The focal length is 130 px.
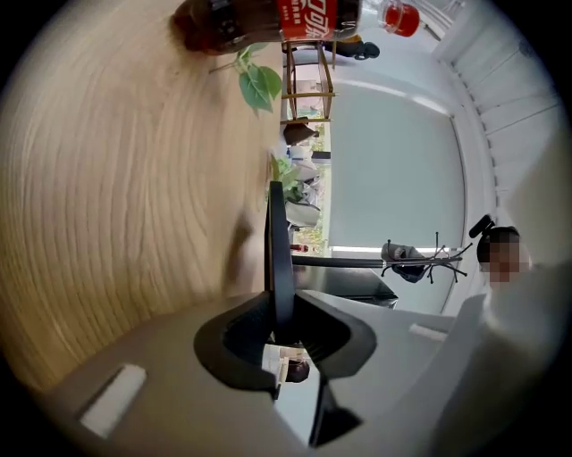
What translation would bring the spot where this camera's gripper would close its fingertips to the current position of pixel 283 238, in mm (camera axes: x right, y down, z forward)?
(-7, -43, 0)

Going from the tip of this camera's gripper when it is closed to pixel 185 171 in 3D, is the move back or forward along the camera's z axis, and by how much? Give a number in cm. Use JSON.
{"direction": "back", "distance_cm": 3.6}

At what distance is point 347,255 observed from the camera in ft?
3.087

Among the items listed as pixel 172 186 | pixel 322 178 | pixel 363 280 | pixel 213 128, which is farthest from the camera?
pixel 322 178

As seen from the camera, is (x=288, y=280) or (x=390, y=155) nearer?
(x=288, y=280)

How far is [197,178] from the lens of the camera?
3.41 inches

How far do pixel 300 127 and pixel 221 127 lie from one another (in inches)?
31.02

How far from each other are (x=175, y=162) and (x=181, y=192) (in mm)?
19

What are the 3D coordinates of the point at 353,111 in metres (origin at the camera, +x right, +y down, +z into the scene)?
(0.566, -0.926, 0.812)

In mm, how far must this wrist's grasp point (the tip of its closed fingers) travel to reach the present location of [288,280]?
18

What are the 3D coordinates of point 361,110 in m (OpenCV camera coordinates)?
(0.637, -0.943, 0.798)

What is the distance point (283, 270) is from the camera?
10.1cm

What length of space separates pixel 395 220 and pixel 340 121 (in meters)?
0.880

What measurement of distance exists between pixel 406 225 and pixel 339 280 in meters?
0.803

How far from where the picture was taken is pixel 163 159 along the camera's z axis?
56 millimetres

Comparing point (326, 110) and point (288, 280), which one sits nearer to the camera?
point (288, 280)

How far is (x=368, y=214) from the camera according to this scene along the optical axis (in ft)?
2.950

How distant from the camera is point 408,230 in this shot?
85.1cm

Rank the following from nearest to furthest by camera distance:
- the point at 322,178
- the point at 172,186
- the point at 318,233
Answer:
the point at 172,186, the point at 322,178, the point at 318,233

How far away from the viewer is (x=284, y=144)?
2.476ft

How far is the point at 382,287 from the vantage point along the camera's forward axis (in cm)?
50.2

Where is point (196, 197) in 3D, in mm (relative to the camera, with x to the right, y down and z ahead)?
(-63, -21, 88)

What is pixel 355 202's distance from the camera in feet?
2.975

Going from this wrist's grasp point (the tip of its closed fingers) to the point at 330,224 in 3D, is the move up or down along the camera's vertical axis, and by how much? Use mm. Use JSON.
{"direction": "up", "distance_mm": 67}

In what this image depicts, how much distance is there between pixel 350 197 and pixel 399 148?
61.1 cm

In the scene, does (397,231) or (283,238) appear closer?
(283,238)

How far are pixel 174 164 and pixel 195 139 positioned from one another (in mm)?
28
